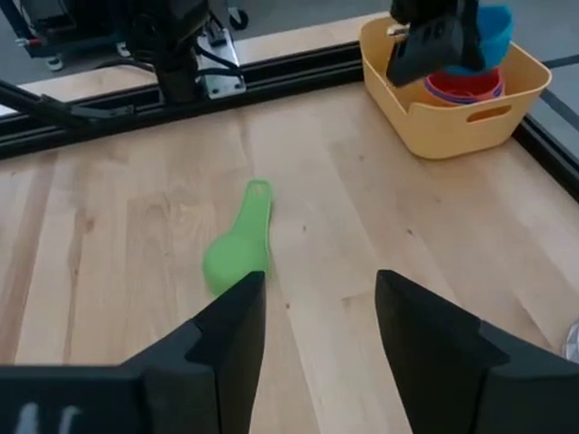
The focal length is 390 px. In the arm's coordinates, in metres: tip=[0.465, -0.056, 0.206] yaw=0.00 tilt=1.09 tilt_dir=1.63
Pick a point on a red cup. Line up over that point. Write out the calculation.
Red cup: pixel (461, 83)
Where the gripper would land: below the picture
Gap right in the picture ≈ 0.162 m
Gap up in the picture ≈ 0.320 m
Picture right, in the arm's axes = (cos(yaw), sin(yaw)) = (cos(0.00), sin(0.00)) = (1.000, 0.000)
Picture up, in the arm's axes = (-sin(yaw), cos(yaw)) = (0.000, 1.000)
Move = gap right * picture right + gap up * picture up = 0.162 * (1.000, 0.000) + 0.320 * (0.000, 1.000) = (0.162, 0.320) m
New position = tip + move = (0.465, -0.056) + (0.162, 0.320) = (0.627, 0.264) m
Distance to move = sqrt(0.162^2 + 0.320^2) = 0.359 m
Already lined up (within 0.02 m)? 0.359 >= 0.02, so no
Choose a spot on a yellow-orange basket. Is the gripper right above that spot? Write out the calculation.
Yellow-orange basket: pixel (461, 121)
Where the gripper would land: below the picture
Gap right in the picture ≈ 0.147 m
Gap up in the picture ≈ 0.265 m
Picture right, in the arm's axes = (cos(yaw), sin(yaw)) = (cos(0.00), sin(0.00)) = (1.000, 0.000)
Picture up, in the arm's axes = (-sin(yaw), cos(yaw)) = (0.000, 1.000)
Move = gap right * picture right + gap up * picture up = 0.147 * (1.000, 0.000) + 0.265 * (0.000, 1.000) = (0.147, 0.265) m
New position = tip + move = (0.465, -0.056) + (0.147, 0.265) = (0.612, 0.209) m
Distance to move = sqrt(0.147^2 + 0.265^2) = 0.303 m
Lined up (within 0.02 m)? 0.303 >= 0.02, so no
